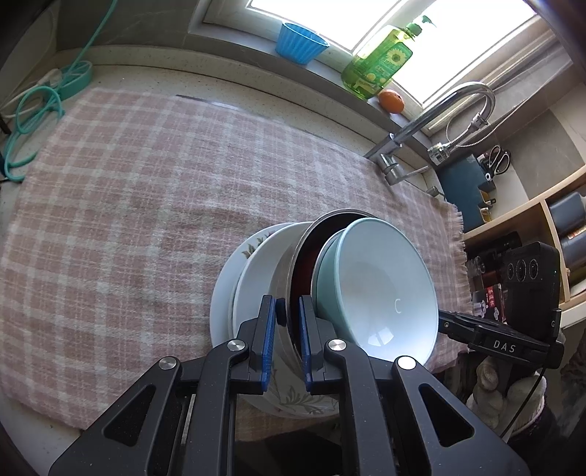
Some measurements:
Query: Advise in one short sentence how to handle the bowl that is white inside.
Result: Grip it gently but firmly by the rim and set it down softly, as it looks breakable.
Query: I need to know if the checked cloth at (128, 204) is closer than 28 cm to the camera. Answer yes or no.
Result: Yes
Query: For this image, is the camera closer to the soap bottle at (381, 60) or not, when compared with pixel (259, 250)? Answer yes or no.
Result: No
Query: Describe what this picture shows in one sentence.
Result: A black gripper is over a stack of bowls and plates on a cloth-covered counter, with a tap, a green bottle and a blue basket near a window.
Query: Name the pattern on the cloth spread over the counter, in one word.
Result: Checked
